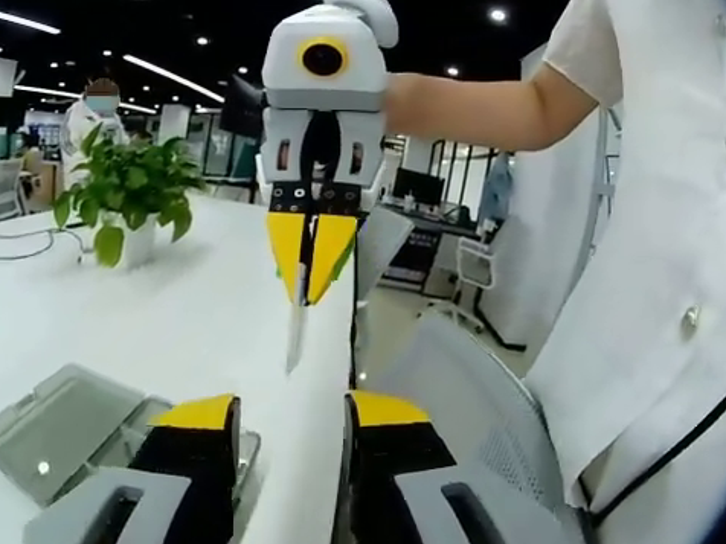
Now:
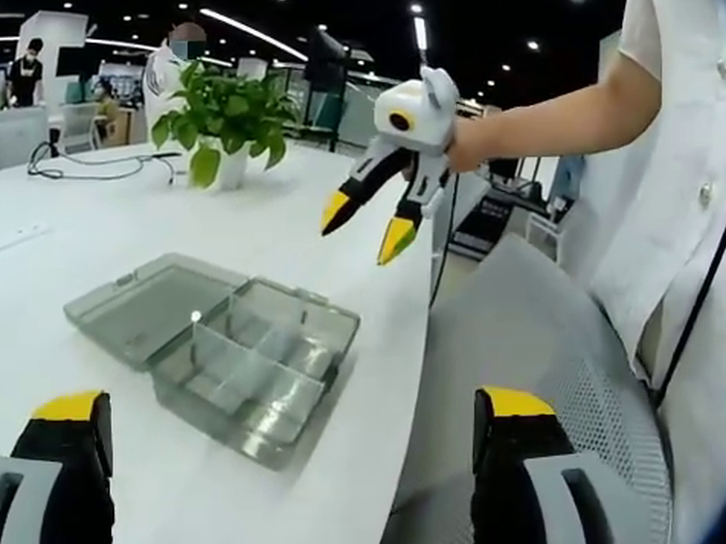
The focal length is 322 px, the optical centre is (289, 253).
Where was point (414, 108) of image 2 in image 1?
moved
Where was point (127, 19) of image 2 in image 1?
[54, 65]
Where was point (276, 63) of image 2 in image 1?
[199, 108]
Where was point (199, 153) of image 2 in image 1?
[102, 231]
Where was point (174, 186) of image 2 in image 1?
[83, 265]
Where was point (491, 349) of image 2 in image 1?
hidden
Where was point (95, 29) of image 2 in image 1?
[23, 76]
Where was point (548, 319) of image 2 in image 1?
[474, 415]
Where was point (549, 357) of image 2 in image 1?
[476, 459]
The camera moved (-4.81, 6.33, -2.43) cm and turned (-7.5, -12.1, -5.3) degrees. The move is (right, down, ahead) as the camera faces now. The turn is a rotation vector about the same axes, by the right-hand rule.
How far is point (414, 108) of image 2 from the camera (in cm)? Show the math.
Match in image 1: it moved, so can't triangulate
Estimated depth ≈ 25.9 cm
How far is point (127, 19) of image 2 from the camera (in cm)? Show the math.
Match in image 1: (54, 65)
Lens distortion: too large to triangulate
Estimated depth ≈ 385.0 cm
